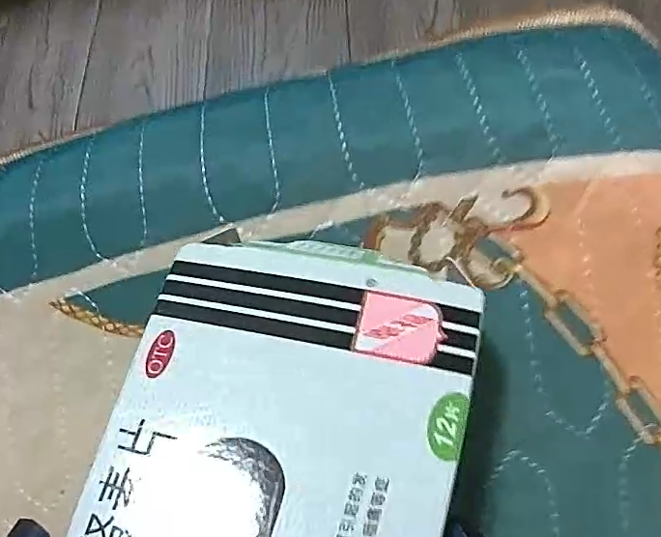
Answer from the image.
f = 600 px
Q1. Is the surface at x=415, y=438 less than 51mm from the camera?
A1. no

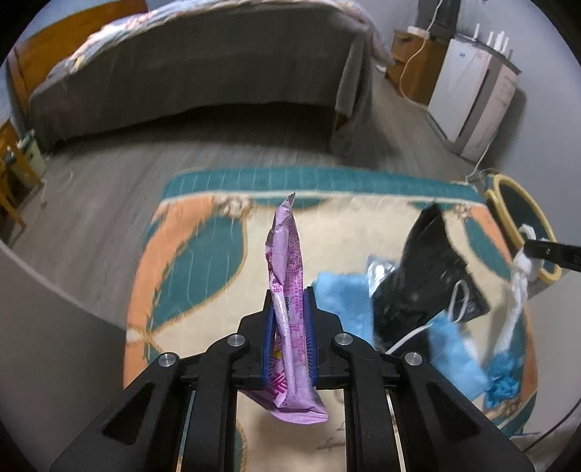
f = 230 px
Q2. Is the surface at x=192, y=207 less than 500mm from the camera?
A2. yes

